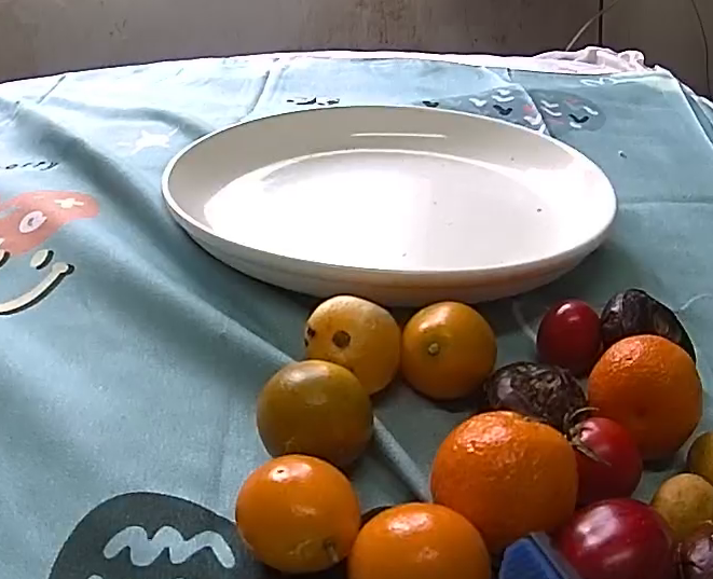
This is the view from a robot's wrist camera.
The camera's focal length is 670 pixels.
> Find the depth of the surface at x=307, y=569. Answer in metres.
Looks like 0.171 m.
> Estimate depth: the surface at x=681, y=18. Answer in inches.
48.4 in or so.
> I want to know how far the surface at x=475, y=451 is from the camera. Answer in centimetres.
The camera is 18.7 cm from the surface at x=475, y=451.
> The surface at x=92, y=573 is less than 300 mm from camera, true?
yes
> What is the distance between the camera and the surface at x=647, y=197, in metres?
Approximately 0.414 m.
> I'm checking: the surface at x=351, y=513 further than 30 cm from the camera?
no
